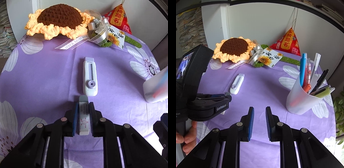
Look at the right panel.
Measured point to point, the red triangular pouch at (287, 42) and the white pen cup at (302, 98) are 404 millimeters apart.
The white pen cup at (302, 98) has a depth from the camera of 138 millimeters.
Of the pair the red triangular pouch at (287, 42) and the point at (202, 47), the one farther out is the red triangular pouch at (287, 42).
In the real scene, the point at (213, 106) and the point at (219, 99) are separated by 41 millimeters, point to point.
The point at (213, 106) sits 86 millimeters from the camera.
